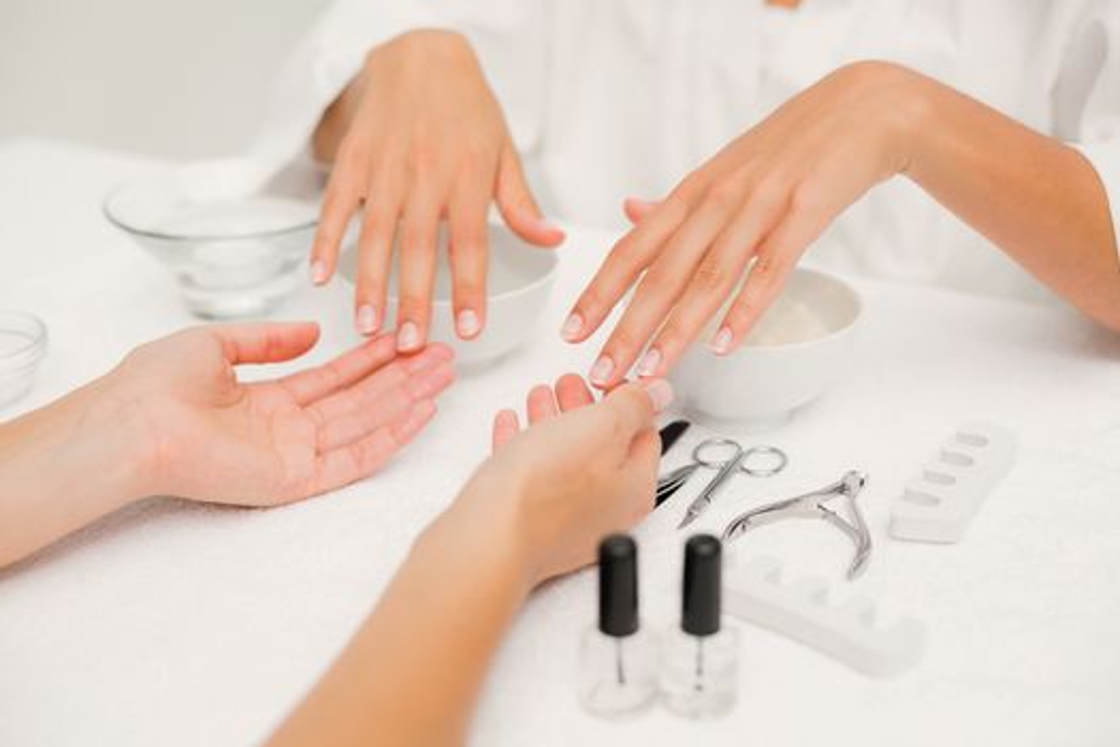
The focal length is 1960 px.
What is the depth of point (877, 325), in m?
1.11
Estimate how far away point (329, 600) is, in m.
0.87
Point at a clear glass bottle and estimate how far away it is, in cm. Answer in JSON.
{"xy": [617, 639], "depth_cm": 79.0}
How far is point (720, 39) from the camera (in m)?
1.23
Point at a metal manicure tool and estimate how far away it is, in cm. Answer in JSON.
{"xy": [816, 513], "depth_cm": 92.4}
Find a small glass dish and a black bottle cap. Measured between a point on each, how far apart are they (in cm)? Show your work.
Small glass dish: at (225, 231), depth ≈ 121.0 cm
Black bottle cap: at (617, 585), depth ≈ 77.2 cm
Offset in the image plane ≈ 28.6 cm
Depth offset = 121.0 − 77.2 = 43.8 cm
Straight-line distance = √(offset in the image plane² + depth offset²) = √(28.6² + 43.8²) = 52.3 cm
